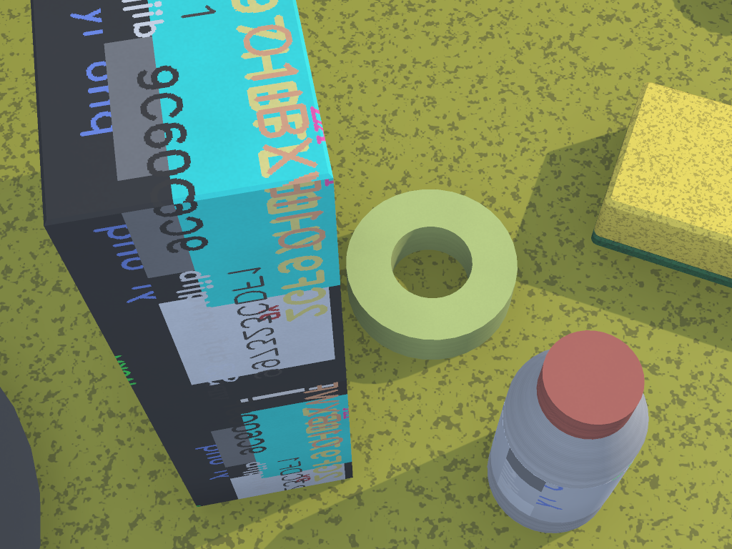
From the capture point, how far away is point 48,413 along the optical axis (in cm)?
41.2

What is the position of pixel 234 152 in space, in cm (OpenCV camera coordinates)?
(-2.7, -2.5, 21.9)

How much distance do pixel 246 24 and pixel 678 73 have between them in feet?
0.996

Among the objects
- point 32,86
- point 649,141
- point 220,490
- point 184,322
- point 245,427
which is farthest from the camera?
point 32,86

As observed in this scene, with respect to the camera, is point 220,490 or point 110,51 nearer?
point 110,51

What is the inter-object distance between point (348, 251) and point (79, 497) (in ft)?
0.451

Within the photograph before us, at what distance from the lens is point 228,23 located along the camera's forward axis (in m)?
0.235

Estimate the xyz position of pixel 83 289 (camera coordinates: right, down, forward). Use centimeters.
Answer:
(-6.3, 0.3, 23.8)

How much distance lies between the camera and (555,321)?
1.405 feet

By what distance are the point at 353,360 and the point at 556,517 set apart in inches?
3.97

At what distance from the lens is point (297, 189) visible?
0.717ft

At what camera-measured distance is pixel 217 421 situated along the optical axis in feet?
1.058

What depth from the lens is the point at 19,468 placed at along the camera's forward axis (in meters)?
0.384

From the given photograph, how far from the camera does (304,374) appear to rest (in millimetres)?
304

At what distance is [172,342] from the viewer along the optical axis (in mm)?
269

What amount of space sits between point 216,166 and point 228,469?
0.171 m

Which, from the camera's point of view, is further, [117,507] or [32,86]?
[32,86]

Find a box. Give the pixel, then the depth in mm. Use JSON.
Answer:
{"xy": [201, 228], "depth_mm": 224}
